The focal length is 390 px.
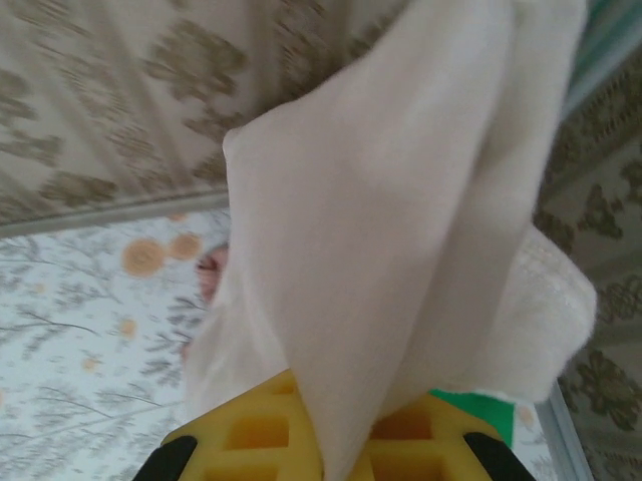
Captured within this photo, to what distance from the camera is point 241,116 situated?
0.322 metres

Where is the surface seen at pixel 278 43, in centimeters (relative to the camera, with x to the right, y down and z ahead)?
(-3.1, -13.2, 26.1)

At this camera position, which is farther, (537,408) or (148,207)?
(148,207)

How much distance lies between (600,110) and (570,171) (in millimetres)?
58

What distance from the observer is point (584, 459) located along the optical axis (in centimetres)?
35.9

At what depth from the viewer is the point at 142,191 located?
396 millimetres

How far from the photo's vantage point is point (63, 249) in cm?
37.3

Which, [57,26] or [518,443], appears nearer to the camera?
[57,26]

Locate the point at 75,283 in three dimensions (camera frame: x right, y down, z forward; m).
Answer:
(-0.233, 0.040, 0.363)

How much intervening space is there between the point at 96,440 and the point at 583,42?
1.627 ft

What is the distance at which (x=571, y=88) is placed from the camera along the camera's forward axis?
0.320 m

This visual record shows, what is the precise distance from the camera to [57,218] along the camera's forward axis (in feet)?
1.278

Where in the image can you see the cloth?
(401,200)

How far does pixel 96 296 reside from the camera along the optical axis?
1.184 ft

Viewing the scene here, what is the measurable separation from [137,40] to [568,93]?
33.1 centimetres

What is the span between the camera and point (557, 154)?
14.22 inches

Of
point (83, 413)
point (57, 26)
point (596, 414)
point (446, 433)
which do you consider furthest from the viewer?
point (596, 414)

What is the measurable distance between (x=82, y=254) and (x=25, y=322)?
2.96 inches
